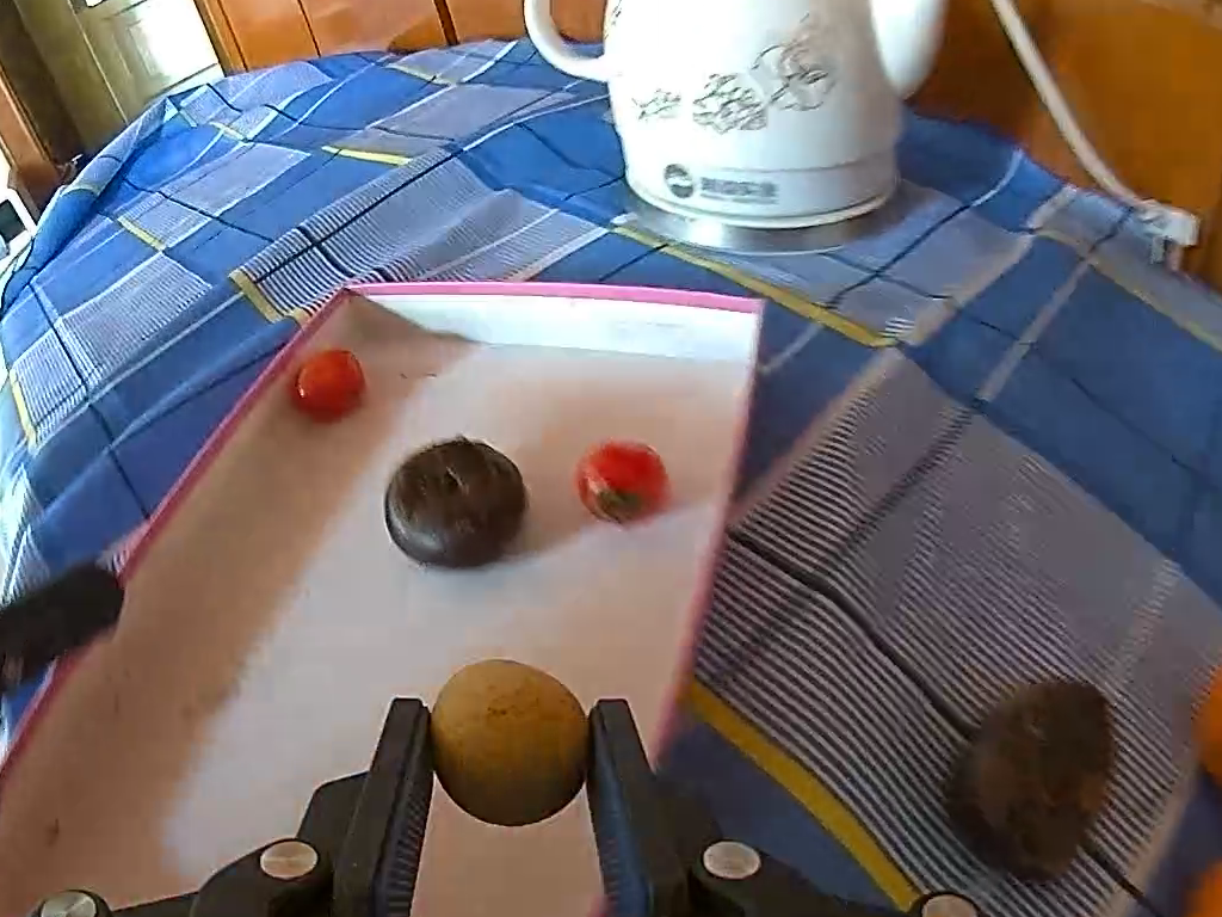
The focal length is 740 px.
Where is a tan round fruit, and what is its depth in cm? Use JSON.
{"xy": [507, 744], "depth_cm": 10.9}
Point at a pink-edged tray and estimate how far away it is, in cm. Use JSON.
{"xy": [643, 308], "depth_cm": 26.6}
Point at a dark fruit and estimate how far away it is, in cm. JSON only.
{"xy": [1031, 780], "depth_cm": 12.9}
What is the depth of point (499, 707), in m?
0.11
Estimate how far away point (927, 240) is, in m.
0.30
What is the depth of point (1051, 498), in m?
0.20
